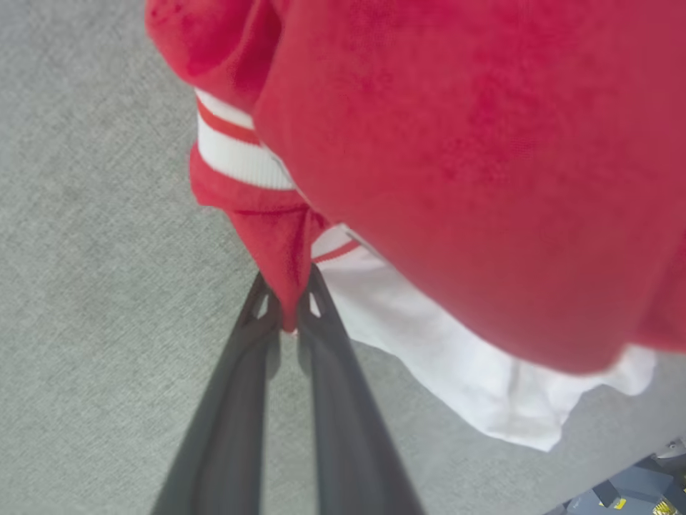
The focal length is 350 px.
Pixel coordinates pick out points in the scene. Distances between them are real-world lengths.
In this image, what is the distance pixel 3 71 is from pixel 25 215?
5.2 cm

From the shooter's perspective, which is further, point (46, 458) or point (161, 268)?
point (46, 458)

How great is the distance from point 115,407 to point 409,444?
0.131m

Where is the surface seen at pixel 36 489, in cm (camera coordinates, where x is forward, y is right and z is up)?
(16.3, -16.1, -12.3)

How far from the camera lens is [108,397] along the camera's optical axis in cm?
14.3

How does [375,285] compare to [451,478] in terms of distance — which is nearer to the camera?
[375,285]

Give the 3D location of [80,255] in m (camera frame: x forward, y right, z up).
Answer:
(0.122, -0.100, 0.000)

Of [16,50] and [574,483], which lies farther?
[574,483]

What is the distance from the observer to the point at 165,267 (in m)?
0.124

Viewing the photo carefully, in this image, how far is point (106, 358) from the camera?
0.447 feet

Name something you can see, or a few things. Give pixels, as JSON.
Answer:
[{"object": "garment", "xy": [476, 178]}]

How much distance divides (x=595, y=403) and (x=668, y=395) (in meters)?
0.034

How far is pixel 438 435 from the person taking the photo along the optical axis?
0.517ft

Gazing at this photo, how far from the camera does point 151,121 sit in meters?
0.109

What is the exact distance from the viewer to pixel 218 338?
0.134 meters

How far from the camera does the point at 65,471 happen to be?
0.158 meters

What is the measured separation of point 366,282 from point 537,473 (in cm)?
13.3

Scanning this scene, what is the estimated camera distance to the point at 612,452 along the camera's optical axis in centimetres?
17.3
